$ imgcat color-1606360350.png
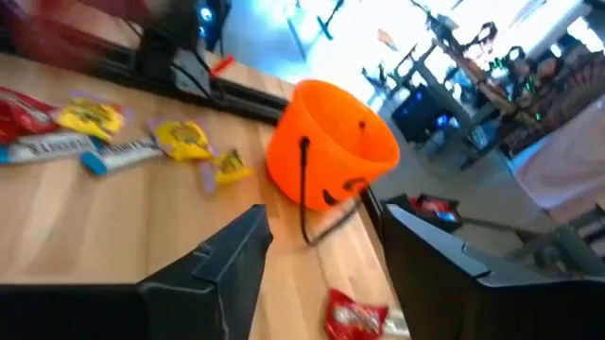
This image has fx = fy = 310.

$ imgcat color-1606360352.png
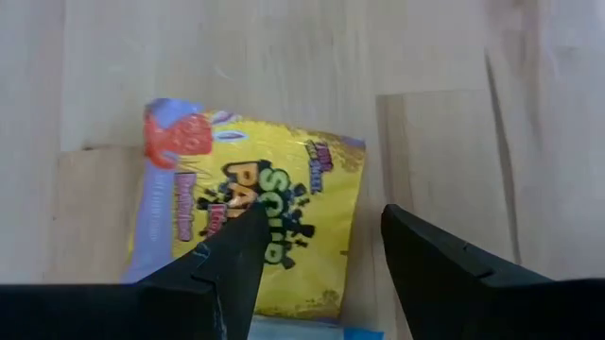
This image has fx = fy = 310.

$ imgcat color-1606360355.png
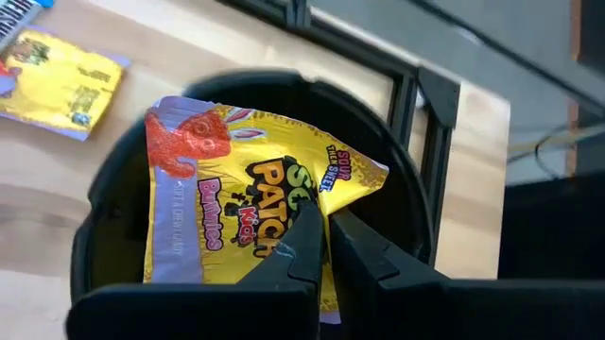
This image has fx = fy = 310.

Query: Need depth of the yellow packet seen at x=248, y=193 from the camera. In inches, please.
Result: around 4.2 in
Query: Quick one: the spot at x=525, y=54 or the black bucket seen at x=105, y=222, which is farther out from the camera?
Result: the spot at x=525, y=54
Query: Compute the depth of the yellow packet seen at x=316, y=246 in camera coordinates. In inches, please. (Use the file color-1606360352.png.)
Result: around 4.2 in
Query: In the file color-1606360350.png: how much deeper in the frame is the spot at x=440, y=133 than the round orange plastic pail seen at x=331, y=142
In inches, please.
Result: around 123.7 in
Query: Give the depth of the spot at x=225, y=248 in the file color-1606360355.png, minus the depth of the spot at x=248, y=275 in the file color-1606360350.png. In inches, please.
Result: 1.0 in
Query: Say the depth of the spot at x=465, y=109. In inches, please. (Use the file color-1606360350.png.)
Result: around 126.8 in
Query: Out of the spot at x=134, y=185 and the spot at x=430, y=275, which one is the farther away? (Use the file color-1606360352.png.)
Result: the spot at x=134, y=185
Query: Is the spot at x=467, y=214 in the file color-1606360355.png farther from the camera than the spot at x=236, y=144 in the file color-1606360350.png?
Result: no
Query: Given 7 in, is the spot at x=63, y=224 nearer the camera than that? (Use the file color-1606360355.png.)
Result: no
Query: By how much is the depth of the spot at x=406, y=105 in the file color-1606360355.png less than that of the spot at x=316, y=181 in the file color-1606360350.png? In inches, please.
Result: 2.3 in
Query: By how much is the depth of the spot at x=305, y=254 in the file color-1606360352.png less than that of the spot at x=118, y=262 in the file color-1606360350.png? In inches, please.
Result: 7.0 in
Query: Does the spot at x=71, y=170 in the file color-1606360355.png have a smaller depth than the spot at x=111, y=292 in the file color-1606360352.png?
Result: no
